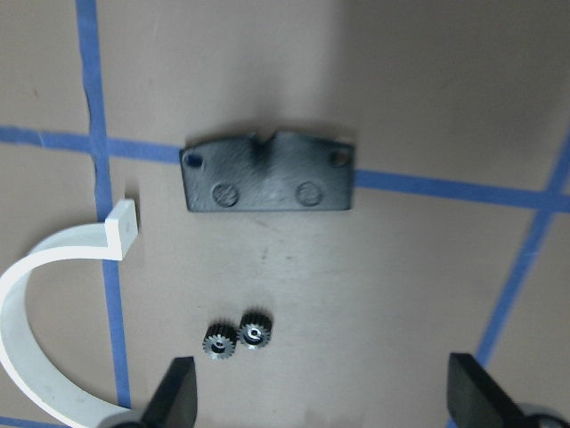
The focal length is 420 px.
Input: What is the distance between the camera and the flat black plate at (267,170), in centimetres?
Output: around 19.3 centimetres
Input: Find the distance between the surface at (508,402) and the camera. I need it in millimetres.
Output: around 108 millimetres
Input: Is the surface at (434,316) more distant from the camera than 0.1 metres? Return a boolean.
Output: true
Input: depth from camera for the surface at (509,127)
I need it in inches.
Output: around 7.3 inches
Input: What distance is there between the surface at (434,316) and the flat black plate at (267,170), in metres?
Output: around 0.134 metres
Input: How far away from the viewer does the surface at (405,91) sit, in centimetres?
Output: around 18.0 centimetres
